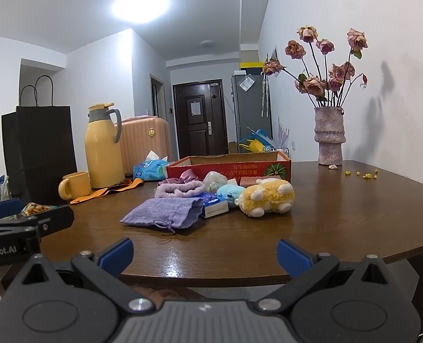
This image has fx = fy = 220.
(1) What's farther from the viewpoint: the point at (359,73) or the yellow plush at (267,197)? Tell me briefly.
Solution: The point at (359,73).
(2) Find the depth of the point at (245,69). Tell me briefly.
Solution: I'd say 3.23 meters.
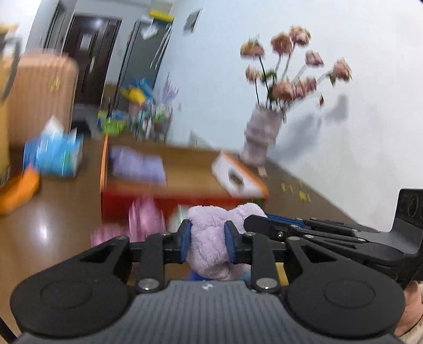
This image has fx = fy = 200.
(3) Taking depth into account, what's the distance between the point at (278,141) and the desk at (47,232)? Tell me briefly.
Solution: About 0.97 meters apart.
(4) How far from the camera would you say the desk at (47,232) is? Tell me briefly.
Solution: The depth is 0.21 meters.
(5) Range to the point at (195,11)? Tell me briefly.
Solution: It's about 1.82 meters away.
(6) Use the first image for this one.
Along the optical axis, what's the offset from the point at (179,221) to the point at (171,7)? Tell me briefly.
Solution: 2.03 meters behind.
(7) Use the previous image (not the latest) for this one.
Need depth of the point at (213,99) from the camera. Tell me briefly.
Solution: Looks like 4.92 meters.
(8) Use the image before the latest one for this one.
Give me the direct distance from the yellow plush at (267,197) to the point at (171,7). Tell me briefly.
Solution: Roughly 3.11 meters in a straight line.
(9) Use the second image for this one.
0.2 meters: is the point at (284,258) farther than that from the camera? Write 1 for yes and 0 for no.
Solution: 0
